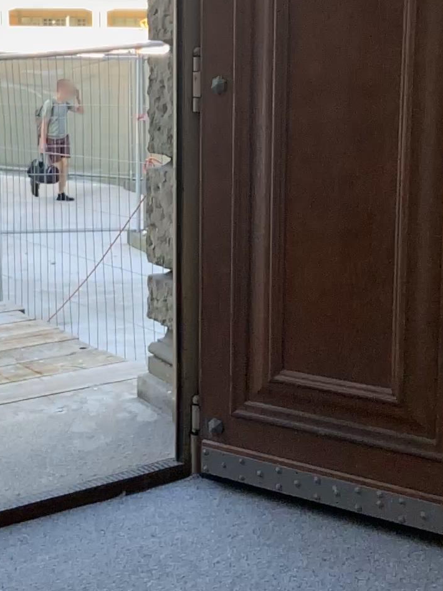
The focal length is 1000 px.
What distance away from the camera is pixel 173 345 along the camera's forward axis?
13.0ft

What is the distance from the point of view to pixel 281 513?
3.62 metres

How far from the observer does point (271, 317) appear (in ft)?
11.7

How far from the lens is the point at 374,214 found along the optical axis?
3.32 m

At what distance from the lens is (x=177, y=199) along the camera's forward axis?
381 cm

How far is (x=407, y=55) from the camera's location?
10.3ft

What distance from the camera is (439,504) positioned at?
11.2ft

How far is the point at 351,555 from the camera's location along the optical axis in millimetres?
3320

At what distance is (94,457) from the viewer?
4017mm

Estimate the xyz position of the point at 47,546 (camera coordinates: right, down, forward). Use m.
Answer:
(-0.57, 0.82, 3.33)

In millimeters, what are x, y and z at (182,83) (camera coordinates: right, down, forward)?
(-143, -790, 3664)

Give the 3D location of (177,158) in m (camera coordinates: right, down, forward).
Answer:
(-0.16, -0.52, 3.77)
